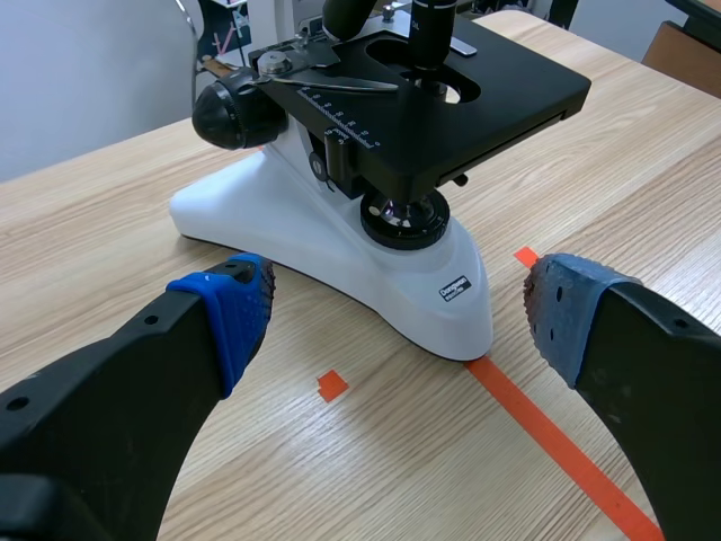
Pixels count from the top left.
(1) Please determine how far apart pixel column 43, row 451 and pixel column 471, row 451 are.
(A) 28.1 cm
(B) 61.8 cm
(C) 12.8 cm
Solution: A
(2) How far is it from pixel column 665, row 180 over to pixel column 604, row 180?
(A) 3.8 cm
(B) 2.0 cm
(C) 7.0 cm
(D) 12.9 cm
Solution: C
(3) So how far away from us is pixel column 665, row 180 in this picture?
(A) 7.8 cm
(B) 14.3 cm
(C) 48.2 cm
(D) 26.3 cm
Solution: C
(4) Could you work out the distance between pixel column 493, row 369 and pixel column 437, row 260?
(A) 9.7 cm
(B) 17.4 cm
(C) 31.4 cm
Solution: A
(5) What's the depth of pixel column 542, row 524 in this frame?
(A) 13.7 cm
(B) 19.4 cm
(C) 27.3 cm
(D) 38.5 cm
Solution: C
